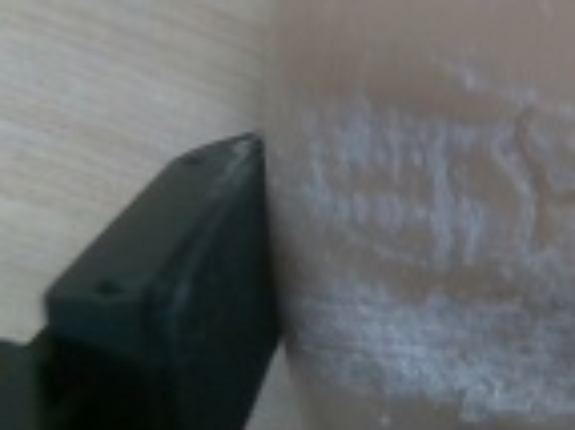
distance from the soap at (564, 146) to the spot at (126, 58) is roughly 2.3 in
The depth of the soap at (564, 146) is 2.6 in.
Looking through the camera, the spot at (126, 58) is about 4.3 in away.
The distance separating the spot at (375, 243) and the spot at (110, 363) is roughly 0.9 in.
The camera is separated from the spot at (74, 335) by 2.8 in.
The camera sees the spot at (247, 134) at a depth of 4.2 in.
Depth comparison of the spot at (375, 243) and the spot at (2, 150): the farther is the spot at (2, 150).
